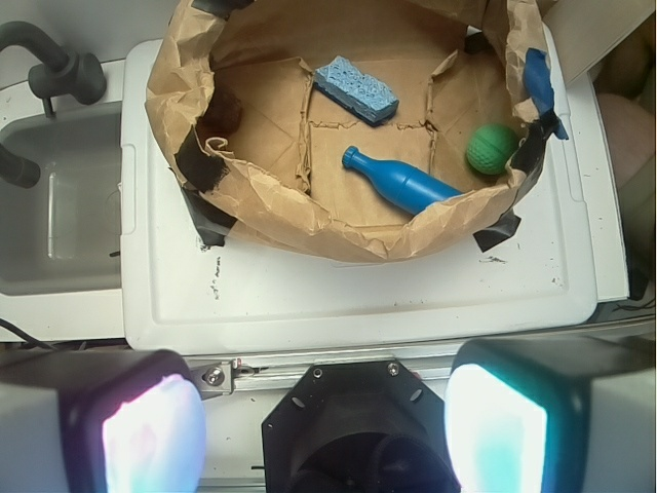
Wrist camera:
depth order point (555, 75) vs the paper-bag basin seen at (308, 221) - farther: point (555, 75)
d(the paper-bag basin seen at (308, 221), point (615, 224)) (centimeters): 29.5
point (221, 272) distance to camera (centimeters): 29.0
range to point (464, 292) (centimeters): 27.8
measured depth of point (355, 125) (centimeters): 29.2
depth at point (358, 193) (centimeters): 28.6
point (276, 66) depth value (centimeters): 29.7
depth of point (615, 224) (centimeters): 27.9
